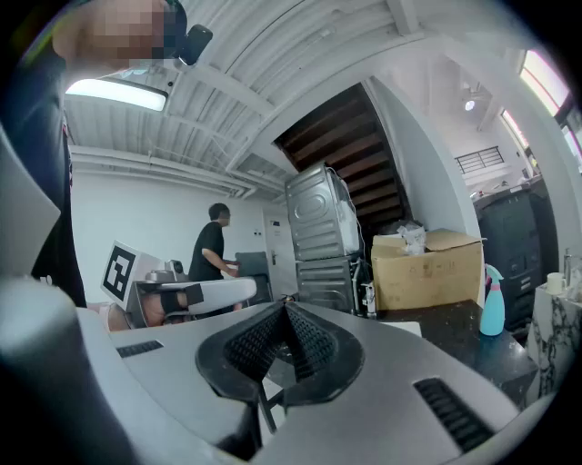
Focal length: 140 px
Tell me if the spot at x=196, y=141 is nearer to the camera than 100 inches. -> Yep
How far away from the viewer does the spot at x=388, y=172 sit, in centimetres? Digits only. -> 169.8
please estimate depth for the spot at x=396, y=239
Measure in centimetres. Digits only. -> 95.3
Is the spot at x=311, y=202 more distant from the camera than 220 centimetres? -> Nope
